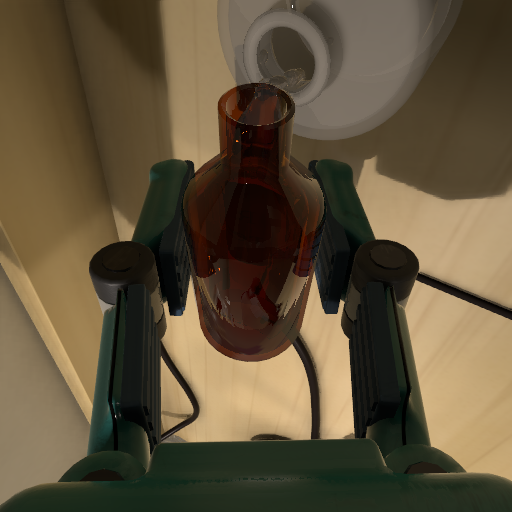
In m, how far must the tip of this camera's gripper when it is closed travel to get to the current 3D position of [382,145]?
0.063

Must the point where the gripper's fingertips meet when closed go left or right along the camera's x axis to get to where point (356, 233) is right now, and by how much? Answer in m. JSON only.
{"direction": "right", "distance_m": 0.026}

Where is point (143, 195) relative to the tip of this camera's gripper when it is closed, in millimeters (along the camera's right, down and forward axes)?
(-64, -23, 120)

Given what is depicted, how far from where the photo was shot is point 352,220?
115 millimetres

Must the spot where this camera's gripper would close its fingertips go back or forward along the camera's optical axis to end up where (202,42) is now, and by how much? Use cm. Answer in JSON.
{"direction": "forward", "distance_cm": 3.6}

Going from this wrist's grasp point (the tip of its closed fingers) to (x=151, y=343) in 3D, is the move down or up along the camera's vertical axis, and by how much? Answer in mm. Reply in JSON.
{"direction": "down", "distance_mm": 30}

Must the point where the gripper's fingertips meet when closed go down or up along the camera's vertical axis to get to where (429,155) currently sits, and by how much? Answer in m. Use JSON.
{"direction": "up", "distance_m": 0.024}

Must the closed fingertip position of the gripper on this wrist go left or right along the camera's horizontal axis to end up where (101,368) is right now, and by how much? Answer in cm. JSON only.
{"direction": "left", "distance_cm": 3.0}

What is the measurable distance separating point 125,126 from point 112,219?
0.081 m

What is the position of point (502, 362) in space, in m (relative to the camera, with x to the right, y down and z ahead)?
(0.115, 0.050, 0.206)

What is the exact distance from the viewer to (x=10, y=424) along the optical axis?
0.313 meters

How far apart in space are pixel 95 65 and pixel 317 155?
11.5cm

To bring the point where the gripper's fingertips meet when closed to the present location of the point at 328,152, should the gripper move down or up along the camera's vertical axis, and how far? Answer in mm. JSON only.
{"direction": "up", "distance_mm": 30}

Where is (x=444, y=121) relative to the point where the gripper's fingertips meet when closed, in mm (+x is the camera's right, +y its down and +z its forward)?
(64, -33, 11)

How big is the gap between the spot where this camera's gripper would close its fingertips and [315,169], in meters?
0.024

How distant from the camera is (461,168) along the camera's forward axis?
0.155 m

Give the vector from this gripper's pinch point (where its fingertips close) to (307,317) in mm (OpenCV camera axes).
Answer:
(31, 47, 121)

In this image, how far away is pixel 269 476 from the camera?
5.7 cm

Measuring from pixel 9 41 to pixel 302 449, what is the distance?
195mm

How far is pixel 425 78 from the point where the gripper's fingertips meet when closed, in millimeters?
72
